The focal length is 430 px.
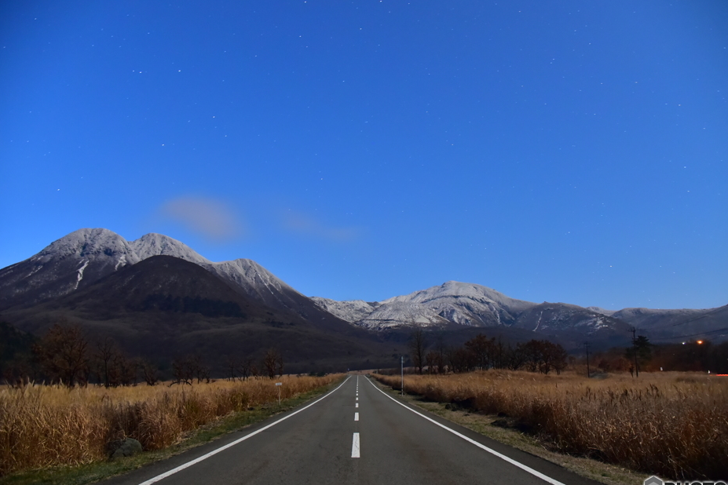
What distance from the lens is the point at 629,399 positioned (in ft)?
41.6

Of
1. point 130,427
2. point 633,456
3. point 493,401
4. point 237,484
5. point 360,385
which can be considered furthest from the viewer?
point 360,385

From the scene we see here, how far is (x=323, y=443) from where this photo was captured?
12.3 m

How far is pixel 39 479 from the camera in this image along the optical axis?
8772mm

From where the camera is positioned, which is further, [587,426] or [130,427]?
[130,427]

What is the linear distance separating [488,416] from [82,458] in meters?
16.8

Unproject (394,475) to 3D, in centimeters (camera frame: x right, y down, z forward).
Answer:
(59, 445, 818)

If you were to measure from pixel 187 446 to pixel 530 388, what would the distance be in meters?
15.4

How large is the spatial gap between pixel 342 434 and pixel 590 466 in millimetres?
7649

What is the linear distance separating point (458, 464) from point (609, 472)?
3039 millimetres

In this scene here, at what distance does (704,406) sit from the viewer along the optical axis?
9481mm

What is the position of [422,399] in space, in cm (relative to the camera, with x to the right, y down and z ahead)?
(499, 1347, 3663)

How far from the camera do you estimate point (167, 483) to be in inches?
306

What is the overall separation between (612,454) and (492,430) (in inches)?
244

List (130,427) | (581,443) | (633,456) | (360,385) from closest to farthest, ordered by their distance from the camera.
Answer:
(633,456) < (581,443) < (130,427) < (360,385)

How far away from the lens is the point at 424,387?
4088 cm

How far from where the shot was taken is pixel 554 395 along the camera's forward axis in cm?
1619

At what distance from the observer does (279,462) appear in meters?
9.57

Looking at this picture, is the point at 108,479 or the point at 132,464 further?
the point at 132,464

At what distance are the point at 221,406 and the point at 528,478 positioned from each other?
736 inches

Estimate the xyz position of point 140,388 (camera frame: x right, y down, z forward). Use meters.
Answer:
(-14.52, 9.59, 28.69)

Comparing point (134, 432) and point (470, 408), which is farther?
point (470, 408)

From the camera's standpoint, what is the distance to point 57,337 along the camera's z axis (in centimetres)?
3642
